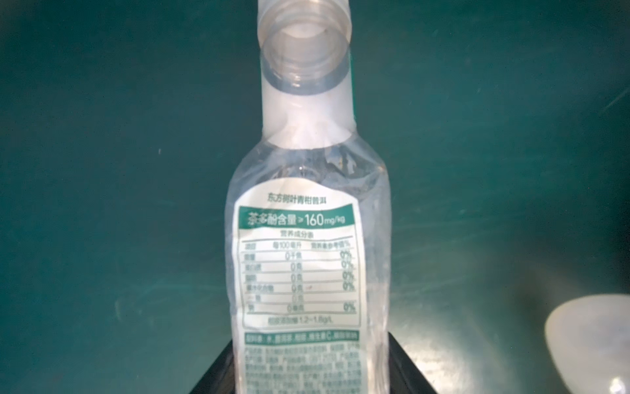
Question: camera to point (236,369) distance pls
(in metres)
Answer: ~0.066 m

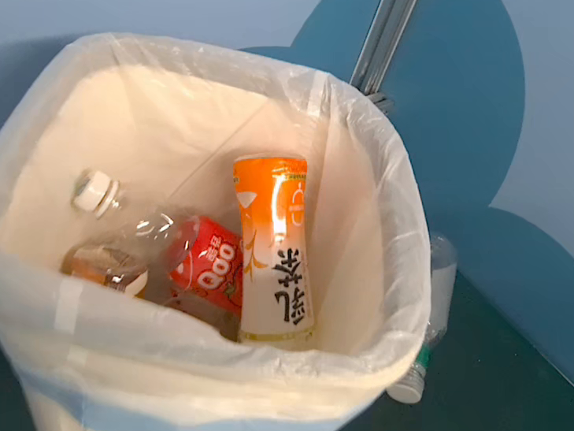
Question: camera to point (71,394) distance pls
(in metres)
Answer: ~0.268 m

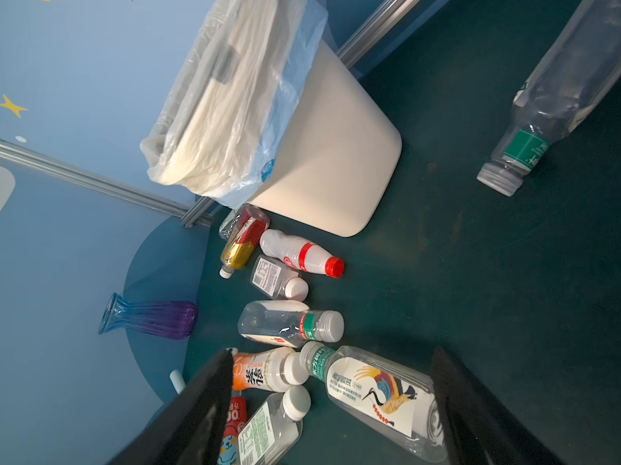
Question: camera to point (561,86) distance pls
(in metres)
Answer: ~0.211 m

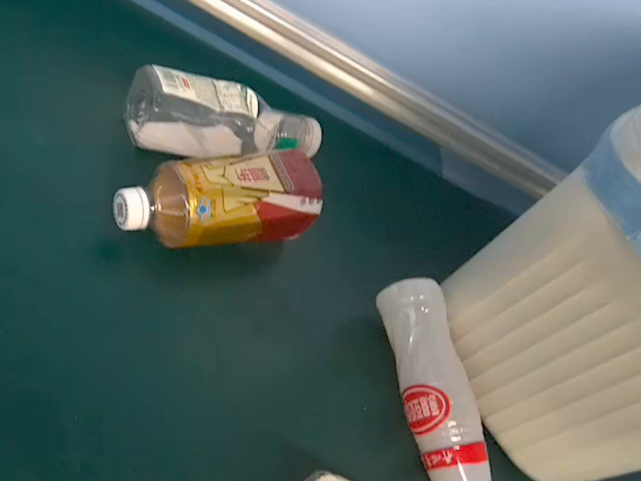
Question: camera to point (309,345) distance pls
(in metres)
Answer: ~0.507 m

